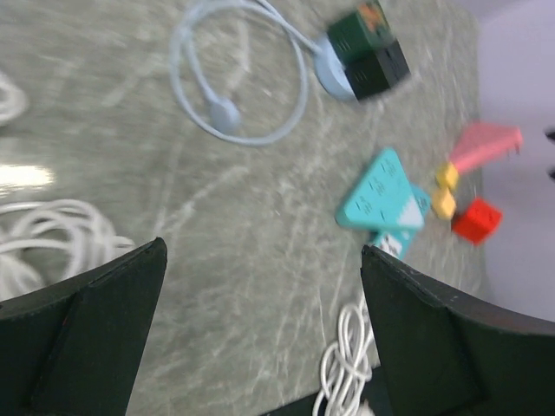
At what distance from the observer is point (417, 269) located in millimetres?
626

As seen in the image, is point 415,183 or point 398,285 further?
point 415,183

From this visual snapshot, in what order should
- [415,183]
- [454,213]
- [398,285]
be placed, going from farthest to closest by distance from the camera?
[454,213] → [415,183] → [398,285]

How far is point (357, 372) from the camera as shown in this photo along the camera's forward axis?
449mm

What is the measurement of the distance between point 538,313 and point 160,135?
843 millimetres

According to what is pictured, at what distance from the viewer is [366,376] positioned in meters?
0.456

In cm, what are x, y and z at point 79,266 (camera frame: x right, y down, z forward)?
(-17.4, 5.0, 29.8)

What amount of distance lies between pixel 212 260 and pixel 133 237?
0.093 meters

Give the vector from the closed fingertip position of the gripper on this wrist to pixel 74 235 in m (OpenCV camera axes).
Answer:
(-0.173, 0.005, 0.148)

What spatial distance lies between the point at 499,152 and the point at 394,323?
68.0 centimetres

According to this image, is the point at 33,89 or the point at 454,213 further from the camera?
the point at 454,213

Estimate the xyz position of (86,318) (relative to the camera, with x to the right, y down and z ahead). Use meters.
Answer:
(-0.050, 0.028, 0.088)

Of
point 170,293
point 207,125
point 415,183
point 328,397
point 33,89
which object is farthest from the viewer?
point 415,183

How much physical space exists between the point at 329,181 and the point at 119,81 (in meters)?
0.303

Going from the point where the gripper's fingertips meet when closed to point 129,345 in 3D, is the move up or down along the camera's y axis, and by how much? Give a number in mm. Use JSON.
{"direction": "down", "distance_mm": 28}

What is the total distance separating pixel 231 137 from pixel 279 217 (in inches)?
4.73

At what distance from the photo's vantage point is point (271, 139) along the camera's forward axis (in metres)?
0.442

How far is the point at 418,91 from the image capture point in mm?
647

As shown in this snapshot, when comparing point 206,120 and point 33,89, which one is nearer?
point 33,89

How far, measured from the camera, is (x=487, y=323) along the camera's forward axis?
65 millimetres

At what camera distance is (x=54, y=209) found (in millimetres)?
297

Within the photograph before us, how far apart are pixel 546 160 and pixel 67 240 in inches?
34.32

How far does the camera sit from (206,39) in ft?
1.301

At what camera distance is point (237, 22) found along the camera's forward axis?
1.380 ft

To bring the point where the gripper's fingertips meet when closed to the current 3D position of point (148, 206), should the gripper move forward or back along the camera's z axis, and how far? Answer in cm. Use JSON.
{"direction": "forward", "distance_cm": 20.4}

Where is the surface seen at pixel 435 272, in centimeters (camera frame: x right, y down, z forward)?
(31.3, 12.2, 66.2)

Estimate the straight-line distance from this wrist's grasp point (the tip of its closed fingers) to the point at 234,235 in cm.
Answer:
26.5
